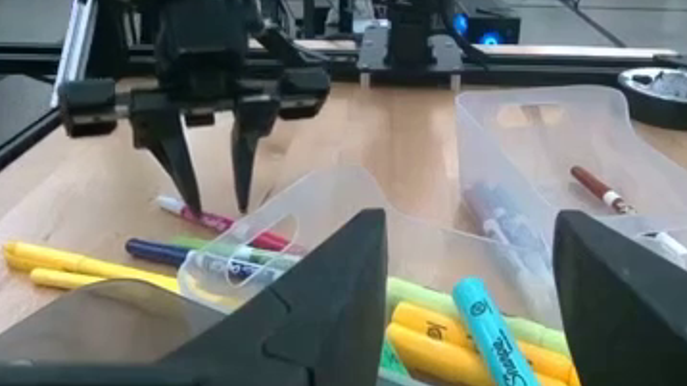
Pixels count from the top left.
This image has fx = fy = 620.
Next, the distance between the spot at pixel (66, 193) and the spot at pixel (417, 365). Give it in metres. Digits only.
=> 0.339
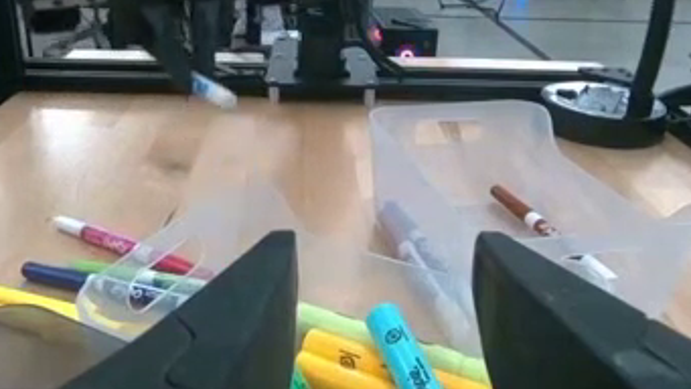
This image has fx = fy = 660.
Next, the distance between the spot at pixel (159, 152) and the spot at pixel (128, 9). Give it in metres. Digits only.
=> 0.222
